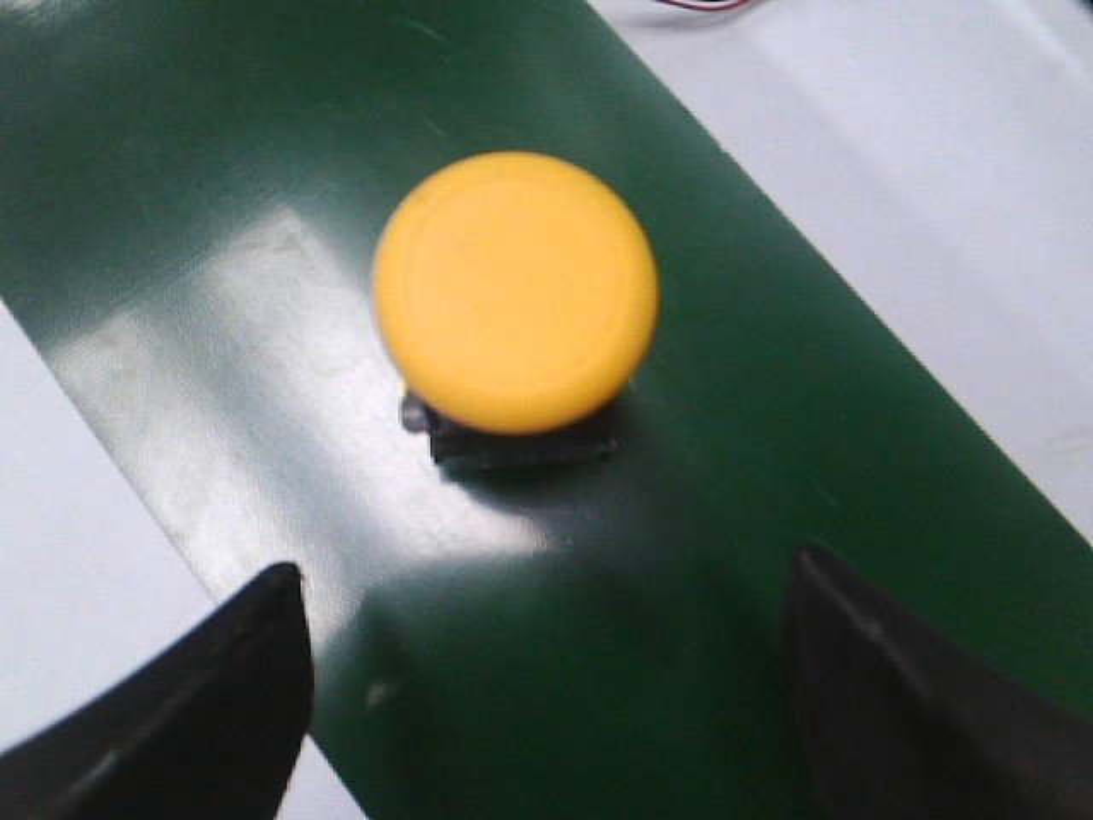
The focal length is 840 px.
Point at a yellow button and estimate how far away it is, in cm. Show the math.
Pixel: (518, 291)
Edge pixels: (467, 157), (564, 424)
Apparent span = √((564 − 467)² + (424 − 157)²) = 284 px
Real span ≈ 3.8 cm
Depth = focal length × real span ÷ apparent span = 840 × 3.8 ÷ 284 = 11.2 cm
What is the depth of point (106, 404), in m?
0.18
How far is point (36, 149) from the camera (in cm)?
19.5
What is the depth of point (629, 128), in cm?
19.8
